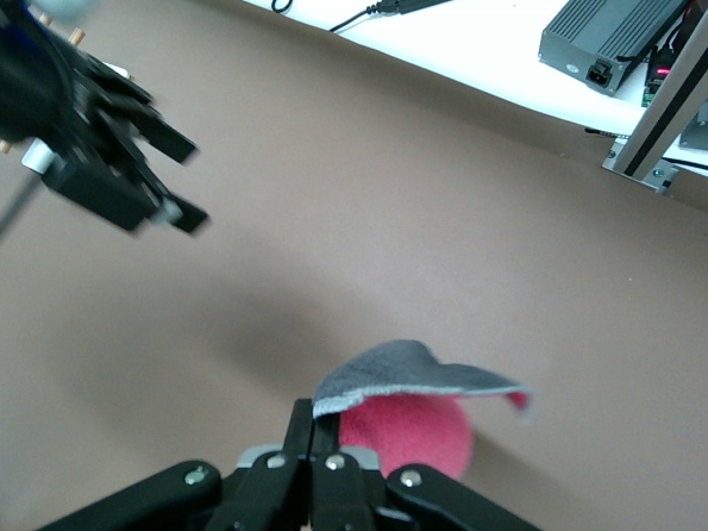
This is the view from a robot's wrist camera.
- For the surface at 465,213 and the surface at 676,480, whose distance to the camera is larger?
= surface at 465,213
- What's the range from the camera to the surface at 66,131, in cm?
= 30.7
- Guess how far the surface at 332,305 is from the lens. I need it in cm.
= 63.4
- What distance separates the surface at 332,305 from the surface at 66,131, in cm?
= 39.5
